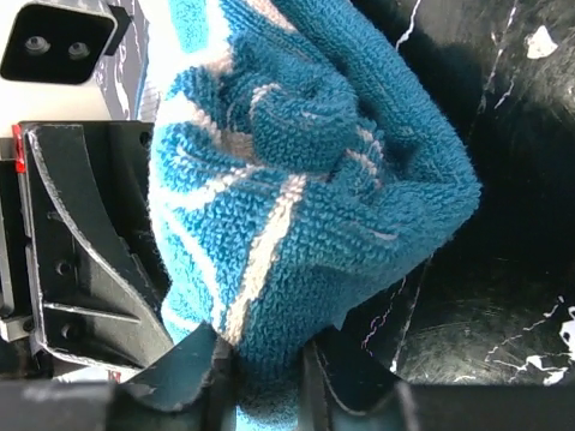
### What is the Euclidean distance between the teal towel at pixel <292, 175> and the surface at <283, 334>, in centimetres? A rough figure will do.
Estimated: 3 cm.

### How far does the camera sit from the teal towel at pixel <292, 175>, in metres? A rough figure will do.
Somewhere near 0.10 m.

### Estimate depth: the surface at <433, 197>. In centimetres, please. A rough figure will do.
11 cm or so.

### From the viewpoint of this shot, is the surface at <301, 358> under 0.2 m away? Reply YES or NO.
YES

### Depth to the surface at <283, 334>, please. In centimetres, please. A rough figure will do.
Roughly 10 cm from the viewpoint.

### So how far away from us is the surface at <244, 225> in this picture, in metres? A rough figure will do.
About 0.10 m from the camera.

